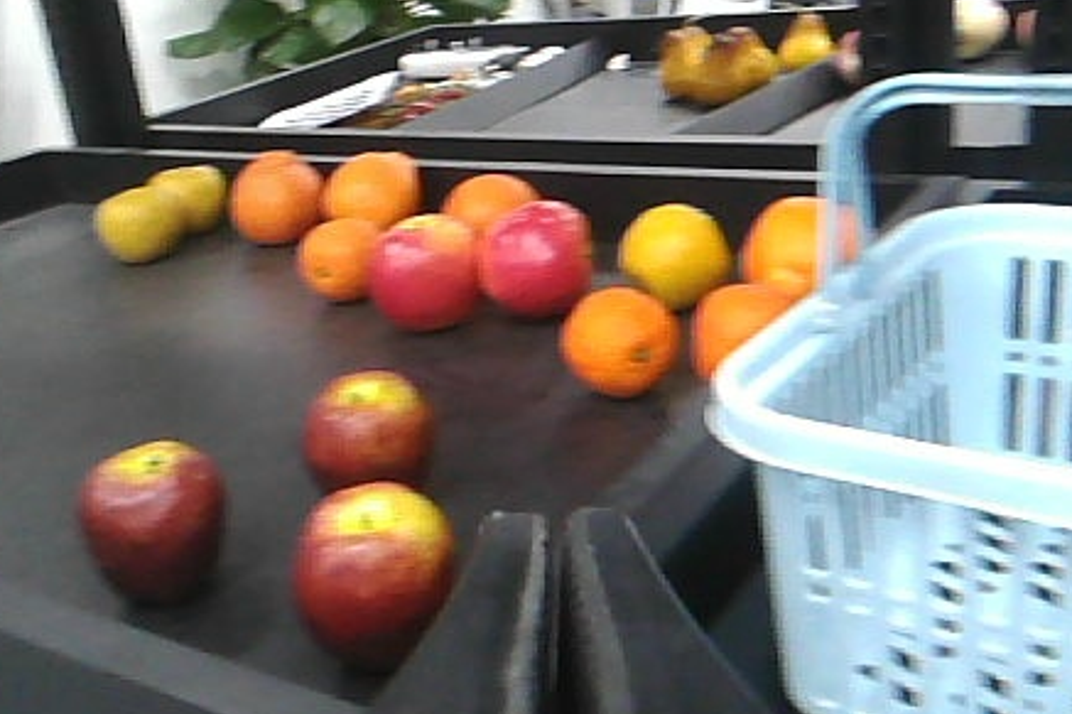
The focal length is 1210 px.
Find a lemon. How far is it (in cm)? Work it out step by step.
Position in the image: (141, 226)
Edge pixels: (98, 239), (182, 211)
Span in the image = sqrt((182 - 98)**2 + (239 - 211)**2) = 89 px
Real span ~ 8.9 cm
Depth = focal length * real span / span in the image = 1210 * 8.9 / 89 = 121.0 cm
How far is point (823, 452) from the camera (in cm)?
42.3
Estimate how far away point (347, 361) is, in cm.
95.9
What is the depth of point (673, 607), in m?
0.10
